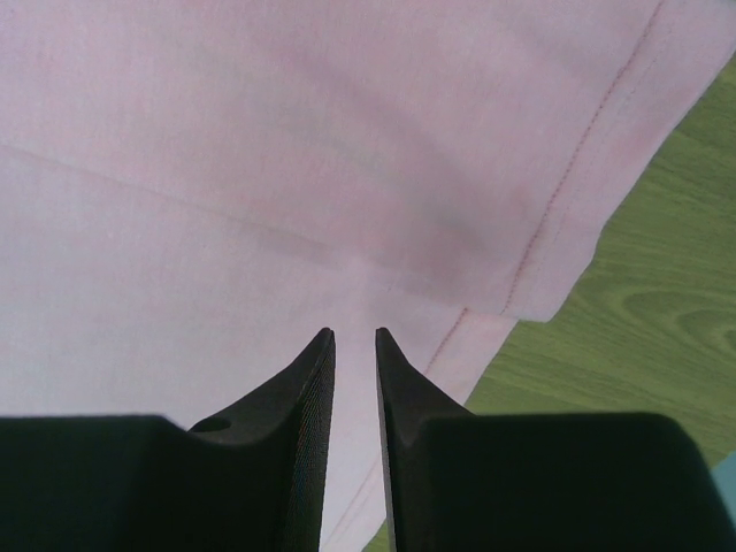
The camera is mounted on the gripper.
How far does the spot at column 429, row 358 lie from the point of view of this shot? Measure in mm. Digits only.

198

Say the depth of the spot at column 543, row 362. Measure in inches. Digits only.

7.8

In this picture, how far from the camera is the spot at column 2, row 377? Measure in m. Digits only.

0.212

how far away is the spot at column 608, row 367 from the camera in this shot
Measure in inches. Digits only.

7.8

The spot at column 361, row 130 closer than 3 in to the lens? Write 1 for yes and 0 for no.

0

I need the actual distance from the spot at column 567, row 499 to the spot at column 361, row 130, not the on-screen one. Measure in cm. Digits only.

13.5

